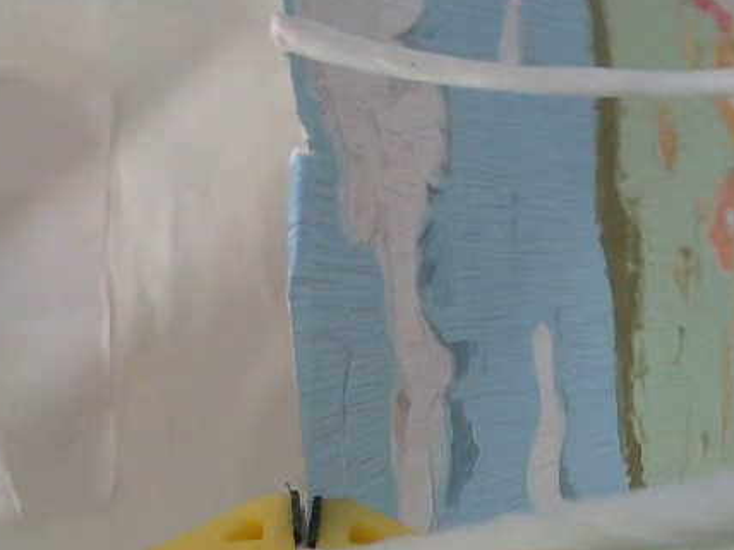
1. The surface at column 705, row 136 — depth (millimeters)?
Approx. 247 millimeters.
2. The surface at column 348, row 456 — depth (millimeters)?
Approx. 107 millimeters.
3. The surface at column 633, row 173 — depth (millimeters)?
Approx. 201 millimeters.
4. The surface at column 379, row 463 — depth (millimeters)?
Approx. 115 millimeters.
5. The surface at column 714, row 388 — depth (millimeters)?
Approx. 244 millimeters.
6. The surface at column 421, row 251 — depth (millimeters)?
Approx. 132 millimeters.
